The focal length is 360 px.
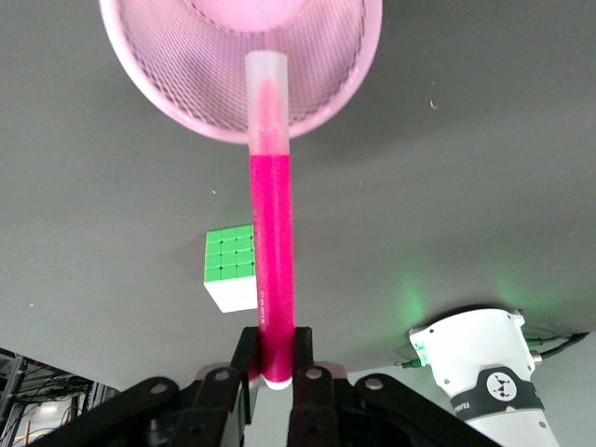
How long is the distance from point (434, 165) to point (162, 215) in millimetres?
245

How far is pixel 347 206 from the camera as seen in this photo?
342mm

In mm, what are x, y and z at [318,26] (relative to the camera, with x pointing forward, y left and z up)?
(173, -8, 97)

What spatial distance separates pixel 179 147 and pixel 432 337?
48.5 cm

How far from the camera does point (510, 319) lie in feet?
1.851

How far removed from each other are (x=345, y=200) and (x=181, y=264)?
19.0 centimetres

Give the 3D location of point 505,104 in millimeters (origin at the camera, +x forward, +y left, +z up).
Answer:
(268, -153, 92)

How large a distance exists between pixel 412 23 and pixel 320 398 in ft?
0.704

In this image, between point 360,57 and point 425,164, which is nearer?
point 360,57

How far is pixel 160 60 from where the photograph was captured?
13.8 centimetres

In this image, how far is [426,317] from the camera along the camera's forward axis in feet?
1.886

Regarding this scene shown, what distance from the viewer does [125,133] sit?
0.255 meters

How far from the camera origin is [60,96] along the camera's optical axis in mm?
229

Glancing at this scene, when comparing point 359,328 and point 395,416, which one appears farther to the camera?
point 359,328

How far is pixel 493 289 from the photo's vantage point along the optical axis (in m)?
0.518

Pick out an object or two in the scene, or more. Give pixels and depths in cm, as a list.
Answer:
- marker (272, 234): 13.5 cm

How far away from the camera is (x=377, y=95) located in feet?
0.827

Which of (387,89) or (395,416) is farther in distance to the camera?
(387,89)
